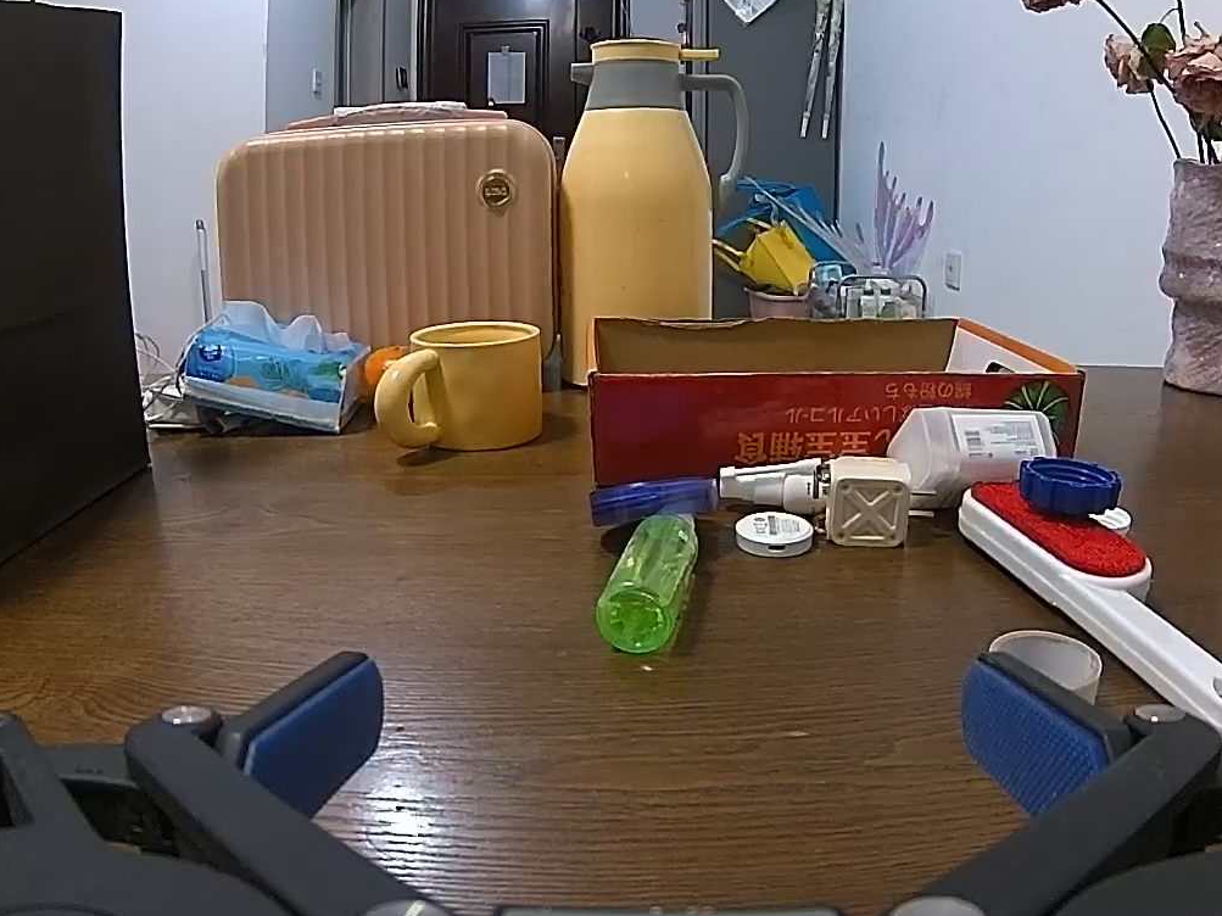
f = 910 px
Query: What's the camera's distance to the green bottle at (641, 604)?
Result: The camera is 0.36 meters from the green bottle at (641, 604).
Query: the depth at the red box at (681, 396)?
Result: It's 0.54 meters away.
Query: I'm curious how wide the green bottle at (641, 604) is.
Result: Probably around 0.03 meters.
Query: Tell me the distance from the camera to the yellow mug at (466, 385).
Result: 0.61 meters.
